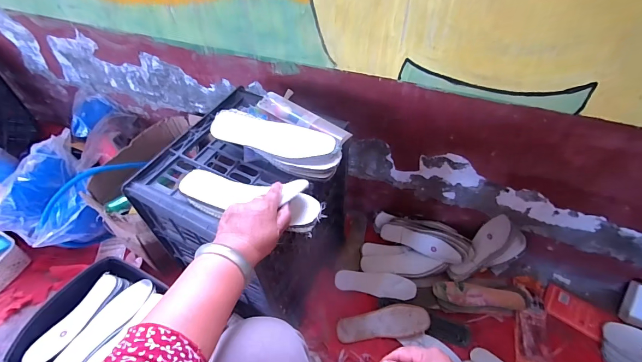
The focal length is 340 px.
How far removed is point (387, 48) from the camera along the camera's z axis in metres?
0.670

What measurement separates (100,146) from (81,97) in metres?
0.254

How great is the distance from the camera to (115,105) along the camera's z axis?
1178mm

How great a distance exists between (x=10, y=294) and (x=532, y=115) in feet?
4.637

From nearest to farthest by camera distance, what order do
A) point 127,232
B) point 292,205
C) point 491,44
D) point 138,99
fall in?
point 292,205 < point 491,44 < point 127,232 < point 138,99

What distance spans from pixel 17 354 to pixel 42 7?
0.924m

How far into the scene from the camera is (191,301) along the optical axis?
1.171 feet

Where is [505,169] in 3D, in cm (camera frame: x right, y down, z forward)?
(41.8, -2.5, 76.4)

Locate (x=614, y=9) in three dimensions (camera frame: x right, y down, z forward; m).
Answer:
(0.441, -0.257, 0.507)

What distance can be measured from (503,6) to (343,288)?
0.716 metres

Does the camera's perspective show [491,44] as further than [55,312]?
No

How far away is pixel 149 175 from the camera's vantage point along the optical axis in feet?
1.968

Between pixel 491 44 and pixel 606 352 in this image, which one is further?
pixel 606 352

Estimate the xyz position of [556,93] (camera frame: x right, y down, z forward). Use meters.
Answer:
(0.426, -0.159, 0.612)

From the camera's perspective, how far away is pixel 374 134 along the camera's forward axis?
2.744 feet

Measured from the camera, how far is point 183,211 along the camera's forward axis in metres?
0.540

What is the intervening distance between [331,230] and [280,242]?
276 mm

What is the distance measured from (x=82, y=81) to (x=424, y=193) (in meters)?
1.184

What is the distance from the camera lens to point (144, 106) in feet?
3.715

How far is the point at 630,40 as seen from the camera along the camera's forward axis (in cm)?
52.4

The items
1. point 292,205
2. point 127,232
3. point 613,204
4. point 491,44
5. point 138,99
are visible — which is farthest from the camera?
point 138,99

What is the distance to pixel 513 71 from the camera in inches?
24.05
